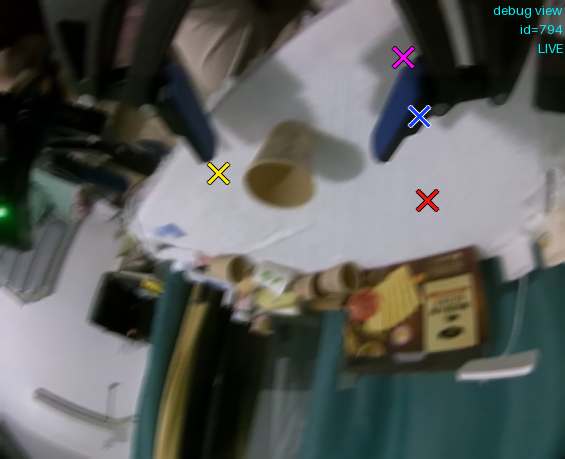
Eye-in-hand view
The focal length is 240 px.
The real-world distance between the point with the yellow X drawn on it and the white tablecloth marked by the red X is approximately 33.2 cm.
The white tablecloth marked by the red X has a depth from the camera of 31.9 cm.
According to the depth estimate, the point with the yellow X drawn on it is 35.9 cm from the camera.
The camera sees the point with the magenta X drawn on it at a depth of 16.1 cm.
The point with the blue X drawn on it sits 7.3 cm from the camera.
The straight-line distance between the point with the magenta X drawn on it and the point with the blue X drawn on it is 16.2 cm.
